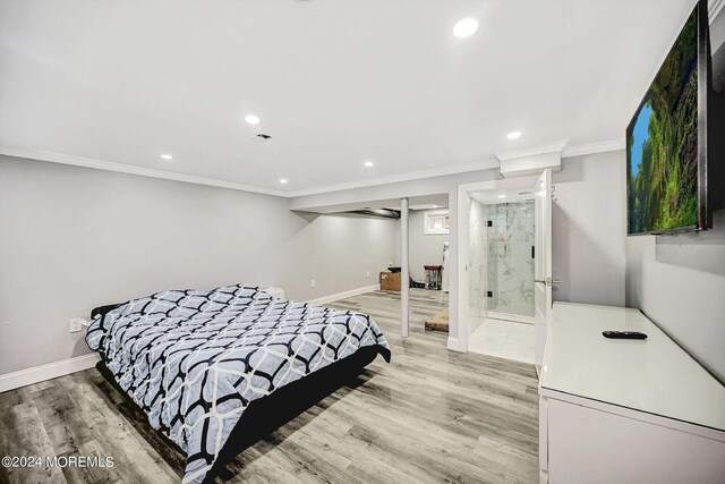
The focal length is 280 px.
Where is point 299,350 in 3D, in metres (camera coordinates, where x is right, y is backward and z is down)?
(-0.49, -2.20, 0.86)

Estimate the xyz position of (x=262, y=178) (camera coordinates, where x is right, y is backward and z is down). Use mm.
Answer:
(-1449, -4043, -917)

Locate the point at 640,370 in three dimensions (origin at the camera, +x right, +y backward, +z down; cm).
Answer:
(113, -113, 52)

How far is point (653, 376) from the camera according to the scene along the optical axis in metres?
1.08

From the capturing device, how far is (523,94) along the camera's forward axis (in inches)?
70.1

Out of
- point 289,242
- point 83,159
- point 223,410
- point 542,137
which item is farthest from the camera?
point 289,242

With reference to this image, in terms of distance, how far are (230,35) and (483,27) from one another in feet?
3.69

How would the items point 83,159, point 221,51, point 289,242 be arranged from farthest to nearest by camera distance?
1. point 289,242
2. point 83,159
3. point 221,51

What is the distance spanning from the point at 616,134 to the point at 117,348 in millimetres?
4810

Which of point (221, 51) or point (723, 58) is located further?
point (221, 51)

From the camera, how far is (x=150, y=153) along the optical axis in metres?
2.90

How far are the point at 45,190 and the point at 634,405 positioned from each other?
4.67 metres

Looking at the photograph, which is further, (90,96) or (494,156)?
(494,156)

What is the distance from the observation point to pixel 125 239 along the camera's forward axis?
334 cm

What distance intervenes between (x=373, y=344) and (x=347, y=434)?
37.6 inches

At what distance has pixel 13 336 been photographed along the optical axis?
2691 millimetres

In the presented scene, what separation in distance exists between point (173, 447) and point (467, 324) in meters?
3.05

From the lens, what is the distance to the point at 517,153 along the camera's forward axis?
2855 millimetres

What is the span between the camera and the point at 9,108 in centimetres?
192

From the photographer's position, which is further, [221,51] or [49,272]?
[49,272]

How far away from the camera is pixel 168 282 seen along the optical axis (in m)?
3.70

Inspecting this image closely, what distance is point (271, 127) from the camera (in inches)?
89.2

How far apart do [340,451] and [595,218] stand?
3.03 m
